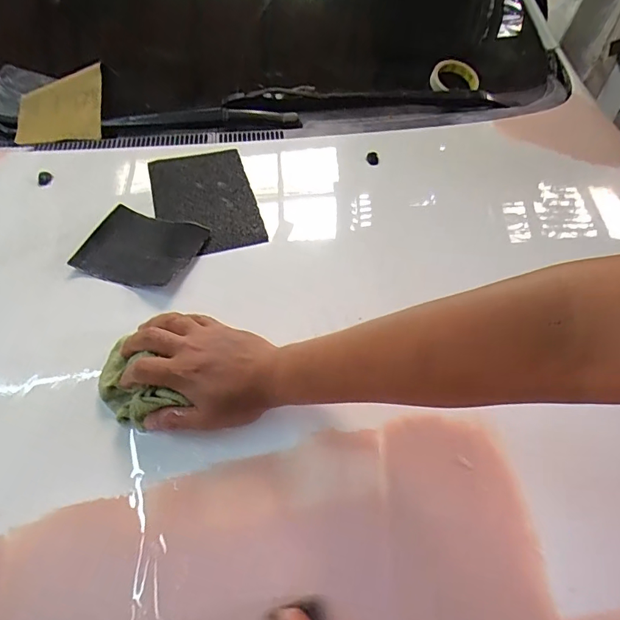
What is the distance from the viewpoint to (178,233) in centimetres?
60.1

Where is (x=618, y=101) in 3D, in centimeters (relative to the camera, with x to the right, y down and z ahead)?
(113.2, -76.6, 163.2)

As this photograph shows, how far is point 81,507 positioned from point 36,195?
47.2 cm

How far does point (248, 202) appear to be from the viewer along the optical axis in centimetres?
64.8

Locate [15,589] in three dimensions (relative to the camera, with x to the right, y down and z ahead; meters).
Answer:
(-0.238, 0.226, 0.366)

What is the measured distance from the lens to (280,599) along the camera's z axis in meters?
0.365

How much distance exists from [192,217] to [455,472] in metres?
0.452

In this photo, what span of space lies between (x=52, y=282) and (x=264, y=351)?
31.0cm

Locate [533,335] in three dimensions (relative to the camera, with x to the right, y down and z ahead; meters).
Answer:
(0.140, 0.016, 0.281)

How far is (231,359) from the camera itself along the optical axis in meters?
0.430

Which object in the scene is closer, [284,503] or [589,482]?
[284,503]

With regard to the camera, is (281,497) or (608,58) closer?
(281,497)

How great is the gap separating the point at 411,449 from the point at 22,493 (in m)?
0.360

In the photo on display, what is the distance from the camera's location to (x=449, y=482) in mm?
422

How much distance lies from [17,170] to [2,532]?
53.6 centimetres

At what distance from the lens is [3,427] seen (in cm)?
45.1

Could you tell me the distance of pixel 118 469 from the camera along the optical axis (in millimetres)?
419

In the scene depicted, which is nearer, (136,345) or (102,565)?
(102,565)

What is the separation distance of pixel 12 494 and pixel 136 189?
417 mm

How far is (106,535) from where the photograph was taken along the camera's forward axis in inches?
15.23

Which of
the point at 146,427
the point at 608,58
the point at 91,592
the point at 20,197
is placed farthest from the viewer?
the point at 608,58

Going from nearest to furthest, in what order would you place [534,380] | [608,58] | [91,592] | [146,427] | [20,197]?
1. [534,380]
2. [91,592]
3. [146,427]
4. [20,197]
5. [608,58]

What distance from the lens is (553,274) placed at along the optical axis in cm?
28.7
